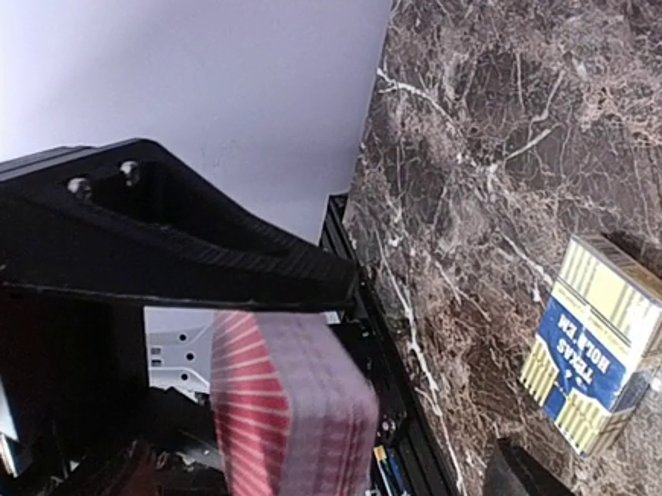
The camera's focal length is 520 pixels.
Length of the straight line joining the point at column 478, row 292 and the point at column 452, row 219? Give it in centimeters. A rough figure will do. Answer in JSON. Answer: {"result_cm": 6}
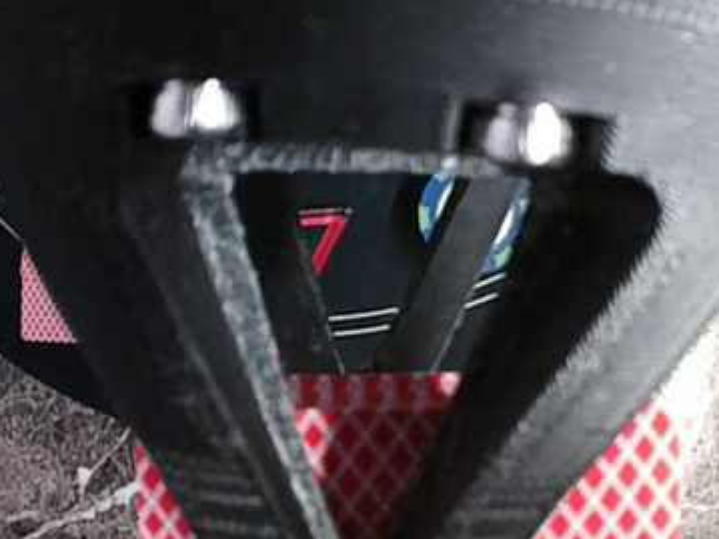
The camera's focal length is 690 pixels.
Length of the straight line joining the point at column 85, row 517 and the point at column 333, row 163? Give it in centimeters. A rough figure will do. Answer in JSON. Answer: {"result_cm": 27}
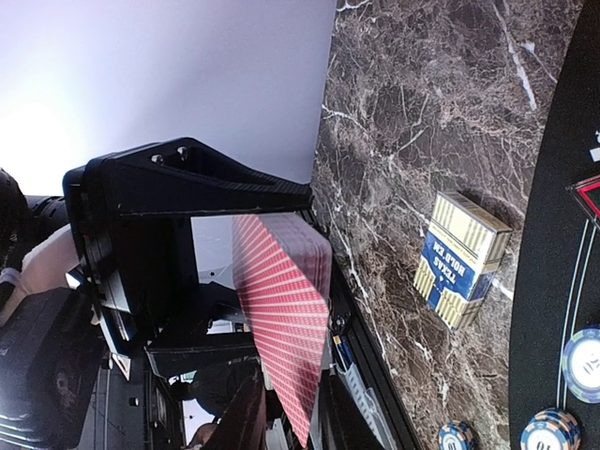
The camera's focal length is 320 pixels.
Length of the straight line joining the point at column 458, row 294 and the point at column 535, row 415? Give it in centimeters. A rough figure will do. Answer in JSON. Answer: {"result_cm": 11}
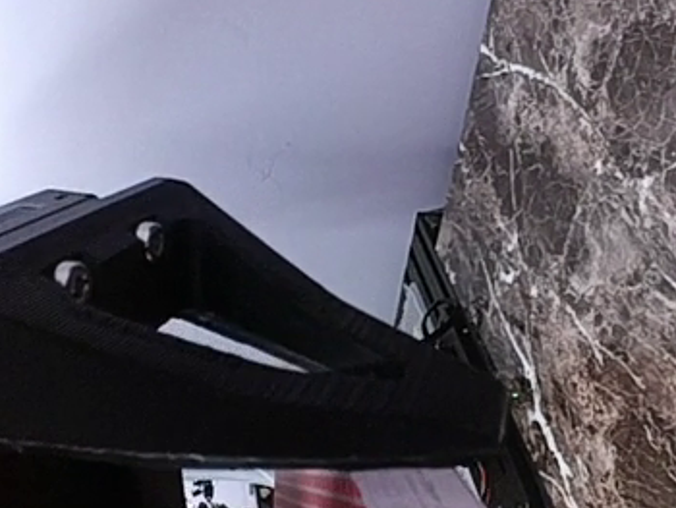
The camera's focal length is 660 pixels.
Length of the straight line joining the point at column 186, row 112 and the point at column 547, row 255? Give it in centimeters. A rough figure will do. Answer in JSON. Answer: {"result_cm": 32}
